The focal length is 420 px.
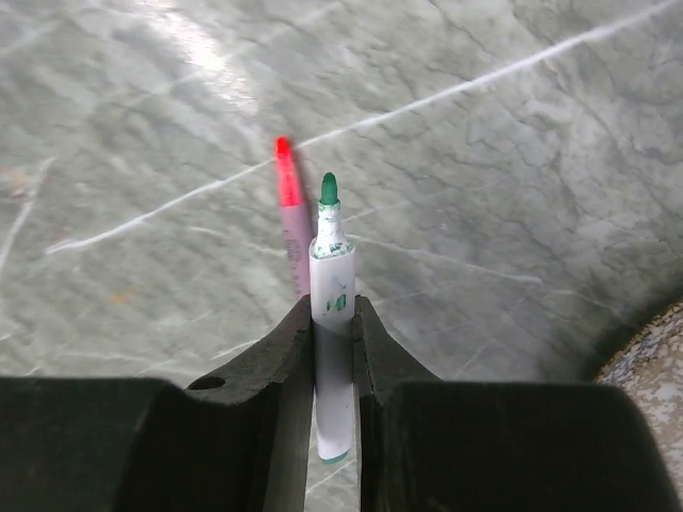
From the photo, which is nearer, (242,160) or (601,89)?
(601,89)

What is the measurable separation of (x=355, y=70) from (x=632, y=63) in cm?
9.2

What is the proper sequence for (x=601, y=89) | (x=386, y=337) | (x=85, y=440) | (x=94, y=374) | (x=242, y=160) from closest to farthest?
1. (x=85, y=440)
2. (x=386, y=337)
3. (x=601, y=89)
4. (x=242, y=160)
5. (x=94, y=374)

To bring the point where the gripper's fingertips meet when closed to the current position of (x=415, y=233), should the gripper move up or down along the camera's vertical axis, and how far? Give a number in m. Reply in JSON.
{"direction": "up", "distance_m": 0.027}

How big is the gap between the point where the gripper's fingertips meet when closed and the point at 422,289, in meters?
0.049

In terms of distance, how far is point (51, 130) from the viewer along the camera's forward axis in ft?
0.567

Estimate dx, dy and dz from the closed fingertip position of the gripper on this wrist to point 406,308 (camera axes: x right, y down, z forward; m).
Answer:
(0.030, 0.006, 0.037)

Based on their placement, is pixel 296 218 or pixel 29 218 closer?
pixel 296 218

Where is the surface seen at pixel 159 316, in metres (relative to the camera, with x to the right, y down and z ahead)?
(-0.094, 0.031, 0.206)

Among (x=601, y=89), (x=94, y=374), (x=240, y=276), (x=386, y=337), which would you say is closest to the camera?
(x=386, y=337)

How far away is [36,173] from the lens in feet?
0.597

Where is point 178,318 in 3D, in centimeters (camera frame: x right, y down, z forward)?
(-8.4, 3.2, 20.5)

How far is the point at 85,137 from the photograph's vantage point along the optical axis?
17.2 centimetres

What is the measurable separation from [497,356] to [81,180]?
0.658 ft

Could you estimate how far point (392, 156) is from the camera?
160 millimetres

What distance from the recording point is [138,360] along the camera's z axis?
0.220m

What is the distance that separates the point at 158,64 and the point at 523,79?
0.436ft

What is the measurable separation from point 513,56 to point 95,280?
0.205 metres

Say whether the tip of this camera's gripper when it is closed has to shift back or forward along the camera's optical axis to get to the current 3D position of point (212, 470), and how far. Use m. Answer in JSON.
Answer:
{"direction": "back", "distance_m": 0.100}

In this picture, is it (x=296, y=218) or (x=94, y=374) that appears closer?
(x=296, y=218)

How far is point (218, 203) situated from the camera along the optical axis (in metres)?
0.177

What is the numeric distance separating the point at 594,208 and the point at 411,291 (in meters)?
0.078

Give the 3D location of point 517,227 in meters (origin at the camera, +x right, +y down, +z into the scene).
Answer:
(0.066, -0.010, 0.165)

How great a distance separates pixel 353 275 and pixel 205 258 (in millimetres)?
94

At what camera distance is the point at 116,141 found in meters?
0.171

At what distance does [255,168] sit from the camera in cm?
16.9

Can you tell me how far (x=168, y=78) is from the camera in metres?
0.158
